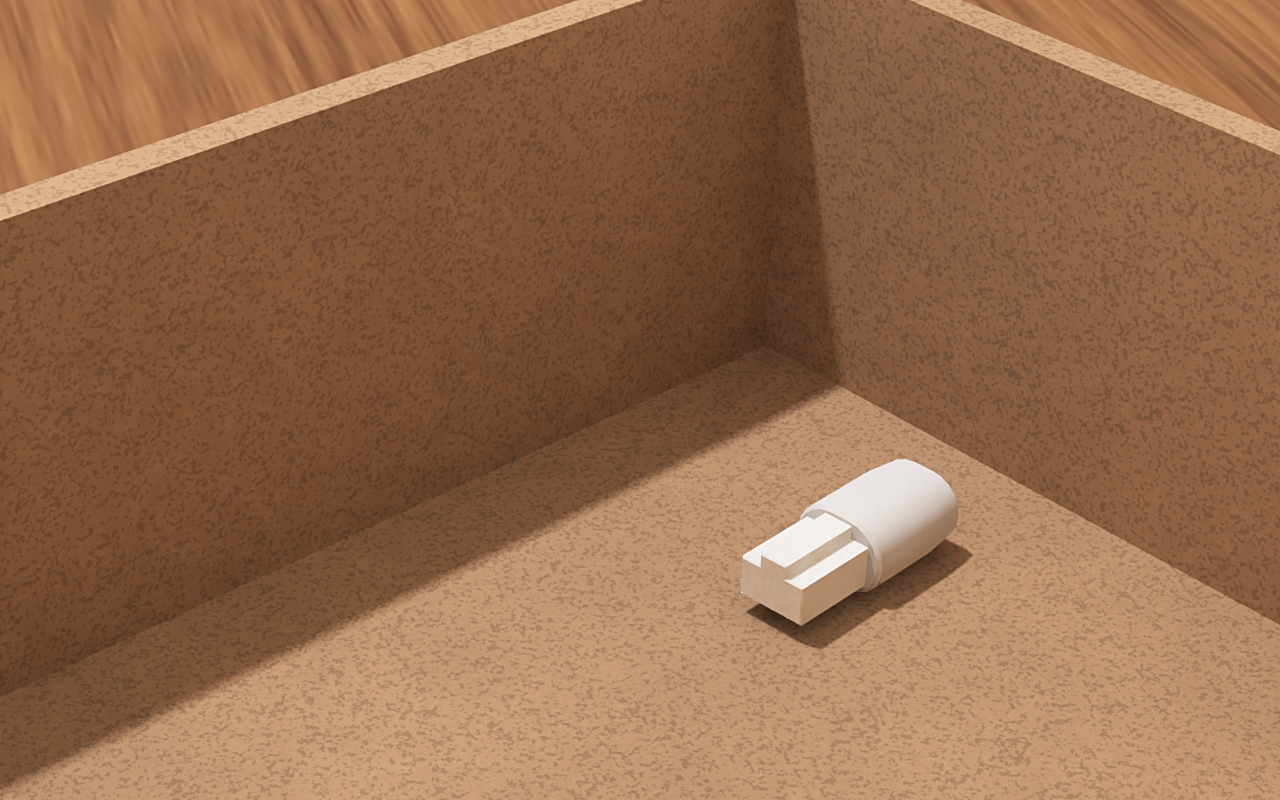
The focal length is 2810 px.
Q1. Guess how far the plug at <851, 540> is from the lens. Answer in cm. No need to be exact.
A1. Approximately 41 cm.

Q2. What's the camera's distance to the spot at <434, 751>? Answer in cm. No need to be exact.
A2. 38 cm from the camera.

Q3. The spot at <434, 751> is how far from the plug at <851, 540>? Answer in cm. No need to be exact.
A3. My estimate is 7 cm.

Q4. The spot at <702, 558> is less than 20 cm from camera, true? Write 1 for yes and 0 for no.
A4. 0

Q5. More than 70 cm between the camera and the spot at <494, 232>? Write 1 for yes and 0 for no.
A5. 0

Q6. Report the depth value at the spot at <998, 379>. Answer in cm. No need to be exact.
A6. Somewhere near 44 cm.

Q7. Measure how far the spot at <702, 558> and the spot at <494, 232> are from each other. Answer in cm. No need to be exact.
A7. Straight line: 6 cm.

